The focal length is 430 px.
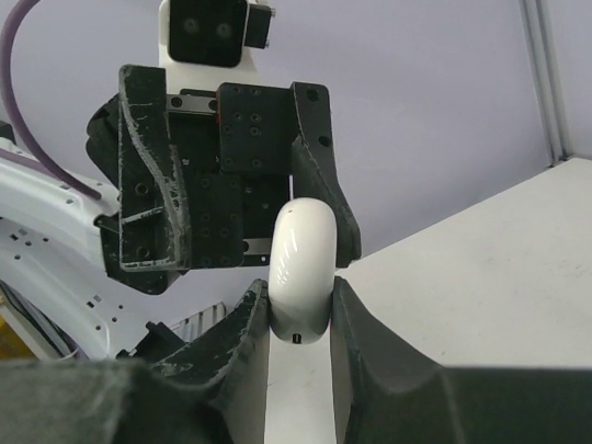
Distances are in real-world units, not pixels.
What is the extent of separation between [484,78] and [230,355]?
2.719 feet

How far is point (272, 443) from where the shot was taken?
0.461 metres

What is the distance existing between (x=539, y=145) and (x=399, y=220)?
318mm

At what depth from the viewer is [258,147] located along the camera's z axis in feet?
0.765

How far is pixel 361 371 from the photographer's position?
75mm

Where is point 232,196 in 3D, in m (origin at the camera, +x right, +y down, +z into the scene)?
(-0.033, -0.013, 0.226)

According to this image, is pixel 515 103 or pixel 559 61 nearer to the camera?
pixel 559 61

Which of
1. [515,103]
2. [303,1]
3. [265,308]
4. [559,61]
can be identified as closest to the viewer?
[265,308]

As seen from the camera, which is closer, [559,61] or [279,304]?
[279,304]

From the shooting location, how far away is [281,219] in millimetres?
136

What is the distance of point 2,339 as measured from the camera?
81.3 centimetres

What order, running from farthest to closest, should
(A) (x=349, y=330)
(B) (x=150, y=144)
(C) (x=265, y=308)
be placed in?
1. (B) (x=150, y=144)
2. (C) (x=265, y=308)
3. (A) (x=349, y=330)

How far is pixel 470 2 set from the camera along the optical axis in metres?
0.728

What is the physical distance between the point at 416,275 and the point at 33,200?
492mm

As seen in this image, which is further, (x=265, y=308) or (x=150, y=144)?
(x=150, y=144)

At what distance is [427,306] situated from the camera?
558 mm

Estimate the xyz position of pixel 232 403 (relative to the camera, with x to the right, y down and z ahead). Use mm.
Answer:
(-10, 28, 65)

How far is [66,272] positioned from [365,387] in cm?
46.6

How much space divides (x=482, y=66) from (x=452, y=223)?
0.293 m

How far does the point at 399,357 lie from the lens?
81mm

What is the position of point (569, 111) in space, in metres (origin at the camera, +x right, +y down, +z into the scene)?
(0.497, -0.201, 0.764)

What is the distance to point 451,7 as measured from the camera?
28.52 inches

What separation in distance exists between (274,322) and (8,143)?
404mm
